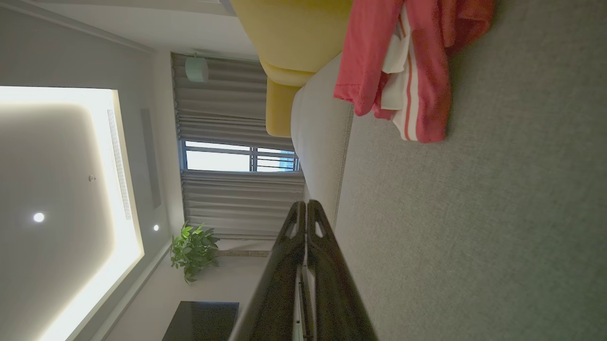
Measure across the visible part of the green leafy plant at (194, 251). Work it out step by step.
Real span ≈ 72.7 cm
Opposite edges: (193, 281), (195, 230)
Span in pixels = √((195 - 193)² + (281 - 230)²) = 51 px
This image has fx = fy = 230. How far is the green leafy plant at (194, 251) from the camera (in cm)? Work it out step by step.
Distance from the camera = focal length · real span / span in pixels = 230 · 72.7 / 51 = 327.9 cm
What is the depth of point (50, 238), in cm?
209.7
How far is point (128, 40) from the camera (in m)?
2.470
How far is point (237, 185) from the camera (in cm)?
396.5
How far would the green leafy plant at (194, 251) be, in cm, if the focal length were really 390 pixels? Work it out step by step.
Distance from the camera = focal length · real span / span in pixels = 390 · 72.7 / 51 = 555.9 cm
